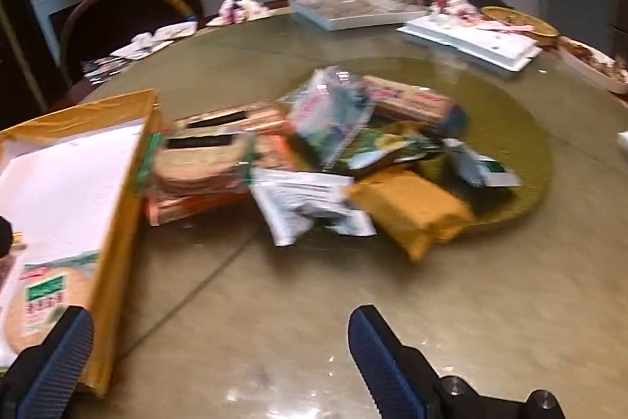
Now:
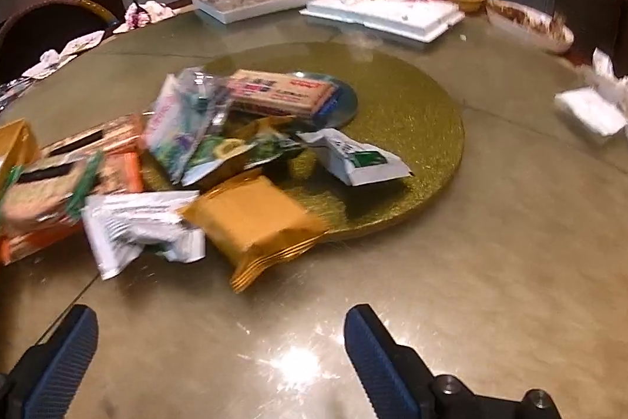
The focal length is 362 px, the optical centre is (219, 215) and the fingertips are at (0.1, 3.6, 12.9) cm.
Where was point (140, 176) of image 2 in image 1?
[290, 157]
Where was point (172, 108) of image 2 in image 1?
[323, 100]
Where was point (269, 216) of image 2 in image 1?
[436, 202]
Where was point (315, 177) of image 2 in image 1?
[446, 178]
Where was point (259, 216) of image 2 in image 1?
[428, 201]
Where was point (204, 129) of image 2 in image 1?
[363, 123]
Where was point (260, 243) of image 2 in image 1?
[433, 222]
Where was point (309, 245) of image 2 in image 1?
[457, 232]
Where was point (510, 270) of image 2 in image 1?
[588, 275]
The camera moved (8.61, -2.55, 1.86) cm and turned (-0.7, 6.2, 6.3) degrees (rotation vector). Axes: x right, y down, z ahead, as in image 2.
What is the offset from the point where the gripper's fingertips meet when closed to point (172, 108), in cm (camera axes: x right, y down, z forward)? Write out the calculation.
Same point in image 1: (323, 100)
Lens distortion: too large to triangulate
Estimated depth ≈ 28.9 cm
Right of the camera ≈ -3.9 cm
Down from the camera ≈ -8.9 cm
From the fingertips = (right, down, depth) − fingertips = (-3.9, -8.9, 28.9) − (0.1, 3.6, 12.9) = (-4.0, -12.5, 16.0) cm
If I closed now, would that point be between the fingertips? no
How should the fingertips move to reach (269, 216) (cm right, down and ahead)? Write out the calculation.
Same point in image 1: (436, 202)
Lens distortion: too large to triangulate
Estimated depth ≈ 20.1 cm
Right of the camera = (x − centre x) × depth / focal length = (269 − 219) × 20.1 / 362 = 2.8 cm
Down from the camera = (y − centre y) × depth / focal length = (216 − 215) × 20.1 / 362 = 0.1 cm
From the fingertips = (right, down, depth) − fingertips = (2.8, 0.1, 20.1) − (0.1, 3.6, 12.9) = (2.7, -3.5, 7.2) cm
If I closed now, would that point be between the fingertips? no
